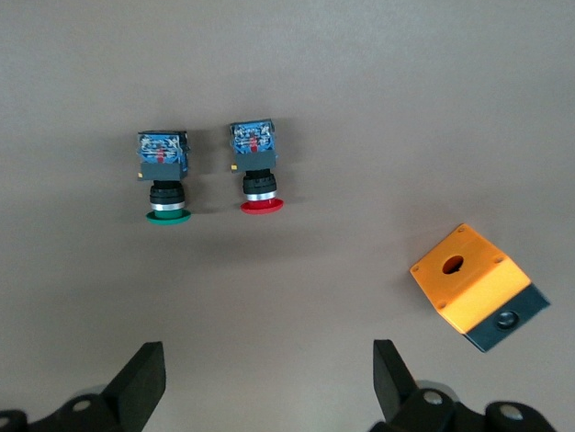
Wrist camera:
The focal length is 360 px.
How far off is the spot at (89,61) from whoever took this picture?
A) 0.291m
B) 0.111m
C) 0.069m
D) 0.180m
A) 0.291m
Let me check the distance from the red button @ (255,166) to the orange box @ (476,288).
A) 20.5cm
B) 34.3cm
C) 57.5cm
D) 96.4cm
A) 20.5cm
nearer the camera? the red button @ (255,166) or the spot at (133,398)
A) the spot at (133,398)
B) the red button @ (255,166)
A) the spot at (133,398)
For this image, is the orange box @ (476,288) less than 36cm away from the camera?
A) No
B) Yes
B) Yes
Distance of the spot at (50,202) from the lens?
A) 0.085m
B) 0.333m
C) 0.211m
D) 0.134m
B) 0.333m
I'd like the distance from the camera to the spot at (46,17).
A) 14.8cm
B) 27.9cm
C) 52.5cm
B) 27.9cm
